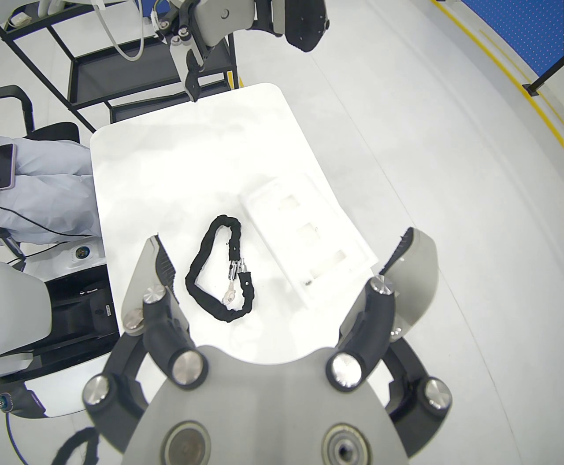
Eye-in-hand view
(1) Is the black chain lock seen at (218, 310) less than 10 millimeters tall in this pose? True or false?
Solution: False
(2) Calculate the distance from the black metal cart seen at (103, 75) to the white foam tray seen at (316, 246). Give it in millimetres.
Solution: Approximately 1233 millimeters
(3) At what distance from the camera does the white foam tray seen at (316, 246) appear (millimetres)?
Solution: Approximately 499 millimeters
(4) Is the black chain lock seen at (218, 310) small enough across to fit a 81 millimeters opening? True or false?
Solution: False
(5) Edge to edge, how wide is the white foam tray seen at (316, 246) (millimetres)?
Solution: Approximately 201 millimeters
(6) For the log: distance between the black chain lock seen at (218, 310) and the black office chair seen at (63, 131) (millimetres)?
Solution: Approximately 910 millimeters
